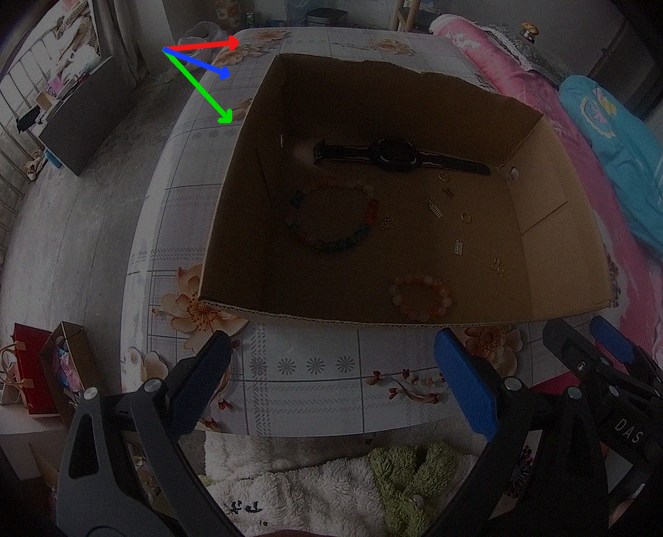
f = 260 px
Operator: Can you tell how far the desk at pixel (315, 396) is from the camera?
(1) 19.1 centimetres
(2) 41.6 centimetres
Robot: 1
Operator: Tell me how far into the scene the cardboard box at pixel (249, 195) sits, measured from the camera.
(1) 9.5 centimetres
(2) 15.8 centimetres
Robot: 2
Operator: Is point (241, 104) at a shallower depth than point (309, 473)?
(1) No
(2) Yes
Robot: 1
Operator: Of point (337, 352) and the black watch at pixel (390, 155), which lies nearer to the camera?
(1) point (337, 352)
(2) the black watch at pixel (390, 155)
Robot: 1
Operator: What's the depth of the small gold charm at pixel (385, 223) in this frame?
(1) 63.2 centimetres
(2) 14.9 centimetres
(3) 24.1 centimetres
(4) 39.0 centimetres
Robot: 3
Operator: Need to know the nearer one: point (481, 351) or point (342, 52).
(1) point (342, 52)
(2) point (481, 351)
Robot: 2
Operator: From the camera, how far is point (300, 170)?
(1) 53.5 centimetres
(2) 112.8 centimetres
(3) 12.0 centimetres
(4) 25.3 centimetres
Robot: 4
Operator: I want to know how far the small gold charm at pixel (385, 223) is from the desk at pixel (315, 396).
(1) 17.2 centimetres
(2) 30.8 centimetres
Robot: 1
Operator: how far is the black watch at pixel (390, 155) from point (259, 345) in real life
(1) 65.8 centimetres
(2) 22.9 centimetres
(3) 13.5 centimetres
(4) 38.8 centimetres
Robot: 2
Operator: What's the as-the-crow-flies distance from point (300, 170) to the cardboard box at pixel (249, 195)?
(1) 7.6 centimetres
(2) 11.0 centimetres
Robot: 2
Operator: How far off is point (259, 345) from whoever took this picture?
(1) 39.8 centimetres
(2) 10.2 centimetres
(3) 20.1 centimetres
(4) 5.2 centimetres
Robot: 3
